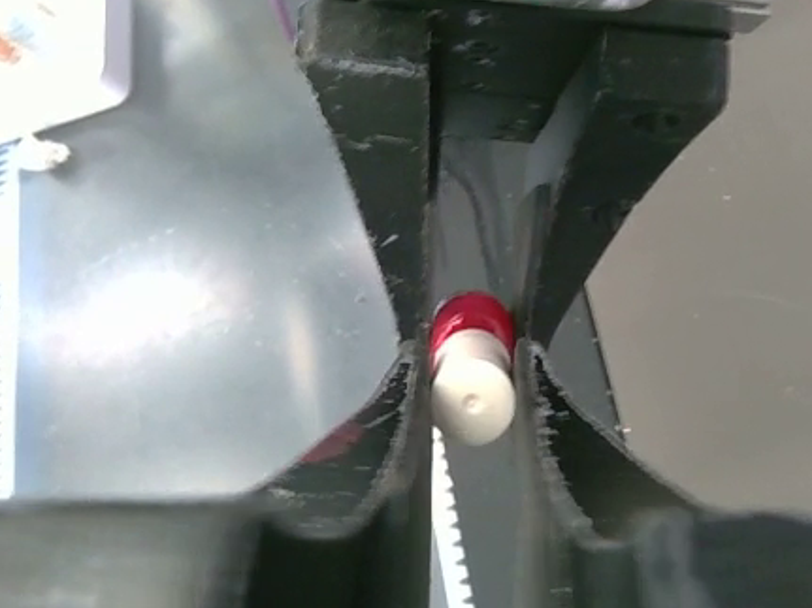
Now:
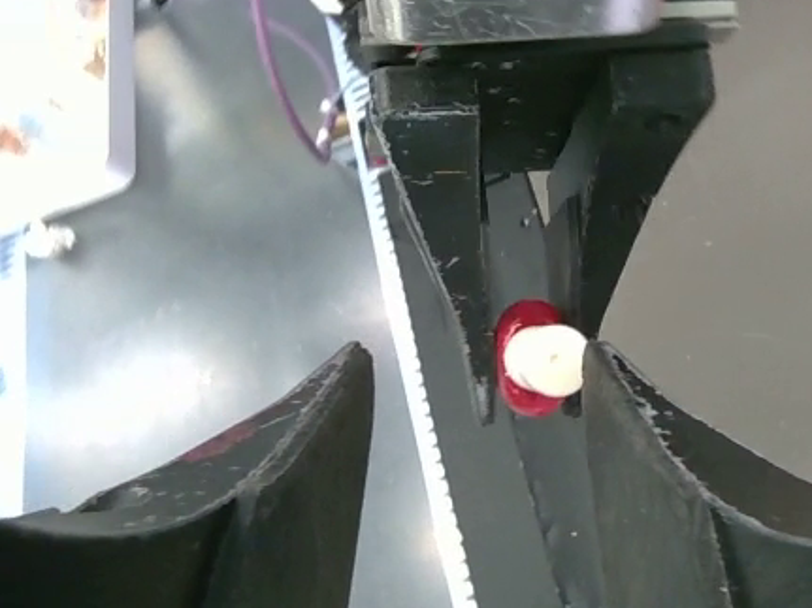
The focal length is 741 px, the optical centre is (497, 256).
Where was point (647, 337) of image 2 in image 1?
[655, 292]
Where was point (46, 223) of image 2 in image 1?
[38, 136]
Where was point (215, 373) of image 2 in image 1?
[209, 301]
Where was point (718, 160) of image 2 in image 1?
[744, 109]
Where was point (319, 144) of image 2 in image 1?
hidden
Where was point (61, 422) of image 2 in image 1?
[52, 342]
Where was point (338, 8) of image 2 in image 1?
out of view
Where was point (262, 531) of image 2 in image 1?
on the gripper
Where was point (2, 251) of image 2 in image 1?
out of view
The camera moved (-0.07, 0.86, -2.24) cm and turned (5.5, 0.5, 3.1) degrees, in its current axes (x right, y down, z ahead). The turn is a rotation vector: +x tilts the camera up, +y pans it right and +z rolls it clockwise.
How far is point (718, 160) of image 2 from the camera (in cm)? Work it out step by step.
Match in image 1: (744, 109)
Lens distortion: small
With the camera's turn undone = (744, 109) rotated by (-5.5, -0.5, -3.1) degrees = (727, 169)
Parallax in x = 727 - 718 = 9 px, too small to triangulate
Depth by eye ≈ 51.7 cm
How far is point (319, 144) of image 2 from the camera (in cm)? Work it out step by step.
Match in image 1: hidden, so can't triangulate
Depth by eye ≈ 61.6 cm
